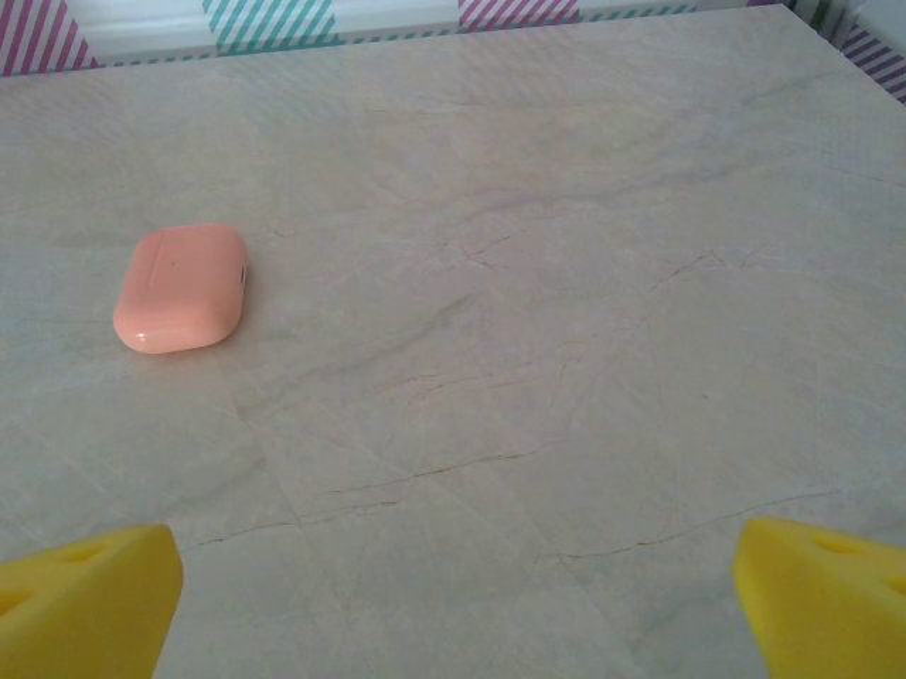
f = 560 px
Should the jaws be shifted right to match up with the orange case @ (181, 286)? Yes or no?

No

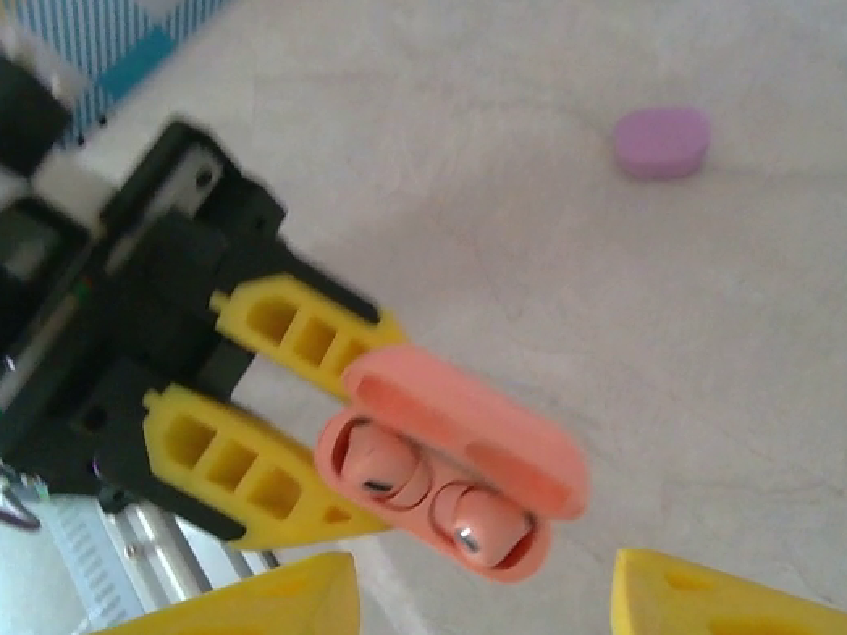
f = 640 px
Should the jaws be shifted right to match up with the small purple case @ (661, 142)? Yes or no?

Yes

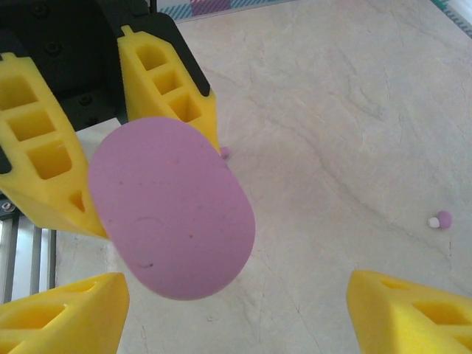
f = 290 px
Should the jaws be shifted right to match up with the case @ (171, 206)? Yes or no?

No

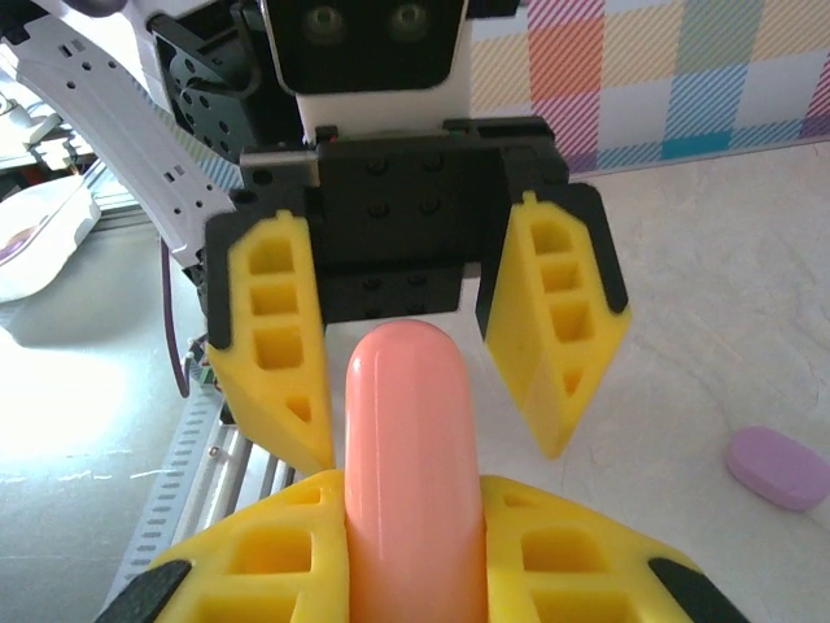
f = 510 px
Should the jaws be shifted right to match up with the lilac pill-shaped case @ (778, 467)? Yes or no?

Yes

